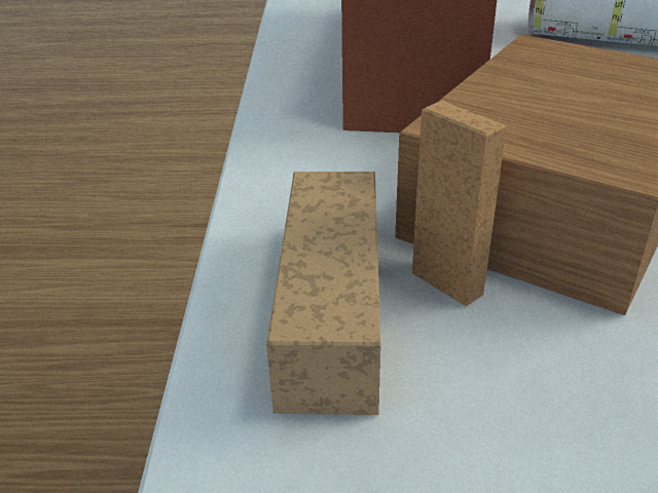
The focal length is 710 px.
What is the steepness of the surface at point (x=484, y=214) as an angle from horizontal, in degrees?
90
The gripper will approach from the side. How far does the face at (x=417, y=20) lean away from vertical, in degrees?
0
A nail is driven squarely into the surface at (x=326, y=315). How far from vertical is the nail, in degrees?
0
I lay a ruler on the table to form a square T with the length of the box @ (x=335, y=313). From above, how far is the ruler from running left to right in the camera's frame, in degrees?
3
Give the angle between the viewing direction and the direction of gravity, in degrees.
54
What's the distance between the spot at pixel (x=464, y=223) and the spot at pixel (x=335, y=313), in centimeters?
7
